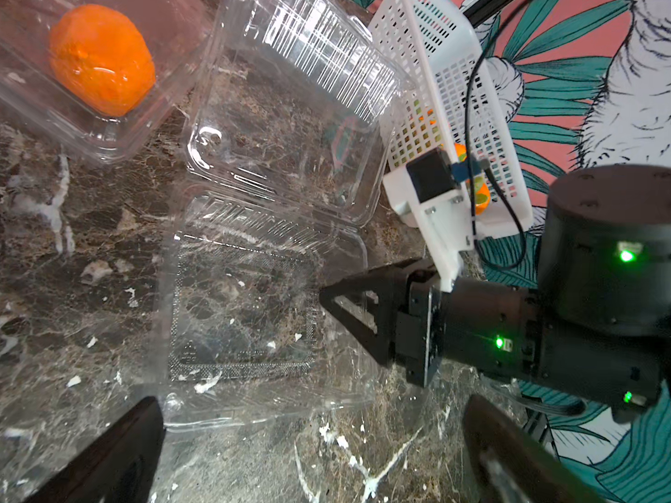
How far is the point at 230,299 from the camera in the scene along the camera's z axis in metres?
0.24

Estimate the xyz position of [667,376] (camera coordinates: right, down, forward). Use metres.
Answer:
(0.157, 0.055, 0.164)

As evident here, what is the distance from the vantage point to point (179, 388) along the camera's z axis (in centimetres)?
20.2

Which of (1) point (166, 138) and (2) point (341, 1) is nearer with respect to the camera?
(1) point (166, 138)

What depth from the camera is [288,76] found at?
343 mm

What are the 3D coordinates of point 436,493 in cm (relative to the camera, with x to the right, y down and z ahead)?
(11.1, 25.3, 36.9)

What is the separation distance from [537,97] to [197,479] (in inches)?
29.28

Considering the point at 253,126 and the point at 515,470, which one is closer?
the point at 515,470

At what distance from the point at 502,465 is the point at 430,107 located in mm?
362

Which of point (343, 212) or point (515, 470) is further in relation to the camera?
point (343, 212)

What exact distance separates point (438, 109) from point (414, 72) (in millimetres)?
66

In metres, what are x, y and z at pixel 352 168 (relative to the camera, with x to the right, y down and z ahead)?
(0.020, -0.100, 0.393)

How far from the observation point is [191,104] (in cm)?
25.0

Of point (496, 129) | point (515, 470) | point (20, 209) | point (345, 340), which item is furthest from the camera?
point (496, 129)

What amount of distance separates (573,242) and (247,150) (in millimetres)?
247

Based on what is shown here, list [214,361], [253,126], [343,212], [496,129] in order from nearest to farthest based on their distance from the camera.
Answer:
[214,361] → [253,126] → [343,212] → [496,129]

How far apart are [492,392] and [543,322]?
40.6 cm

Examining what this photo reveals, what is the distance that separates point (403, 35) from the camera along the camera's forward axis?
388 millimetres

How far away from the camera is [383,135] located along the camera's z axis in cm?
44.5

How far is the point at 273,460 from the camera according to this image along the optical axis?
0.787ft

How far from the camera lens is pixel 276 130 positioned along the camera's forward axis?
0.31m

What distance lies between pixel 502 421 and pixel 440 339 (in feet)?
0.41

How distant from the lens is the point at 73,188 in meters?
0.18
